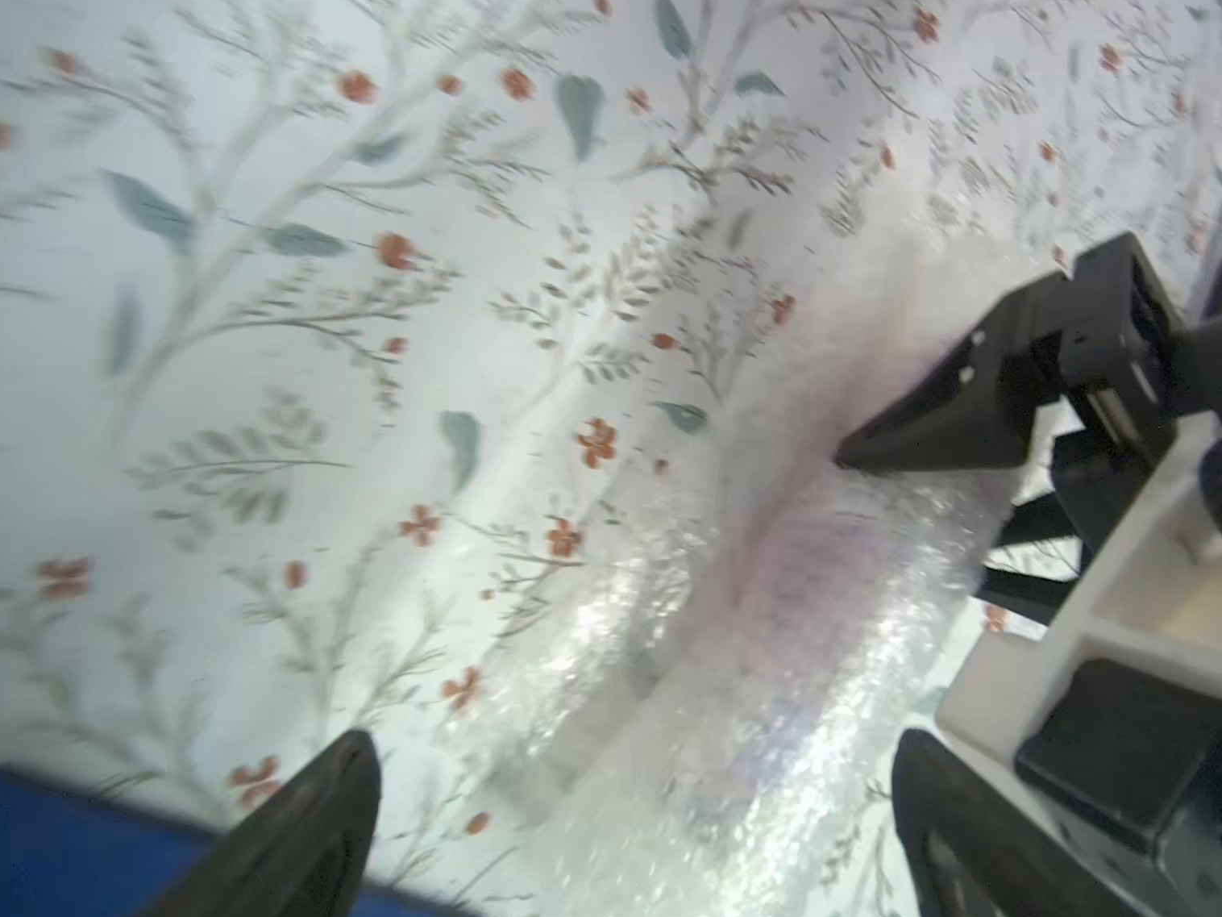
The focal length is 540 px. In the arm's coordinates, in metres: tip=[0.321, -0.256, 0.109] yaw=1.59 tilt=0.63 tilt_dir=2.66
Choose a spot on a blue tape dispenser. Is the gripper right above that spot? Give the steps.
Blue tape dispenser: at (33, 850)
Where the gripper would land: (548, 627)
Error right in the image ≈ -0.134 m
Error up in the image ≈ -0.042 m
Image right, in the arm's axes = (cos(yaw), sin(yaw)) = (cos(1.59), sin(1.59)) = (-0.019, 1.000)
Image up, in the arm's axes = (-sin(yaw), cos(yaw)) = (-1.000, -0.019)
Move = error right * image right + error up * image up = -0.134 * (-0.019, 1.000) + (-0.042) * (-1.000, -0.019) = (0.045, -0.133) m
New position = tip + move = (0.321, -0.256) + (0.045, -0.133) = (0.366, -0.389) m
Length of the move = sqrt(0.045^2 + (-0.133)^2) = 0.140 m
Lined up (within 0.02 m)? 0.140 >= 0.02, so no
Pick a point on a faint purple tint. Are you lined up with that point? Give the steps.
Faint purple tint: at (807, 559)
Where the gripper would land: (548, 627)
Error right in the image ≈ 0.104 m
Error up in the image ≈ 0.019 m
Image right, in the arm's axes = (cos(yaw), sin(yaw)) = (cos(1.59), sin(1.59)) = (-0.019, 1.000)
Image up, in the arm's axes = (-sin(yaw), cos(yaw)) = (-1.000, -0.019)
Move = error right * image right + error up * image up = 0.104 * (-0.019, 1.000) + 0.019 * (-1.000, -0.019) = (-0.021, 0.104) m
New position = tip + move = (0.321, -0.256) + (-0.021, 0.104) = (0.300, -0.152) m
Length of the move = sqrt((-0.021)^2 + 0.104^2) = 0.106 m
Lined up (within 0.02 m)? 0.106 >= 0.02, so no
